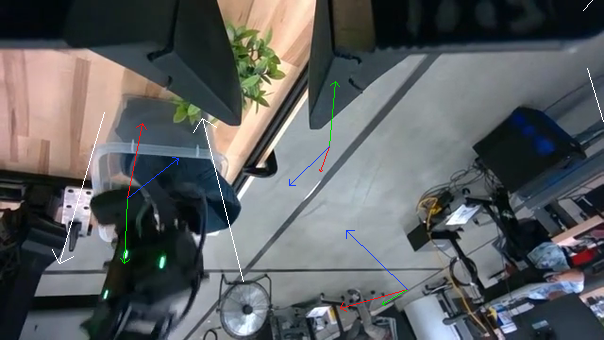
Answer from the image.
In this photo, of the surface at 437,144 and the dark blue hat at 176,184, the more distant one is the surface at 437,144.
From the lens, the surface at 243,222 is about 2.47 m away.
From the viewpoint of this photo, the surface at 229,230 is 2.52 m away.
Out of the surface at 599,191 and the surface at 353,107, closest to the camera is the surface at 353,107.
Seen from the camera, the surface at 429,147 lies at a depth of 2.30 m.
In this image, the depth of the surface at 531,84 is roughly 2.04 m.
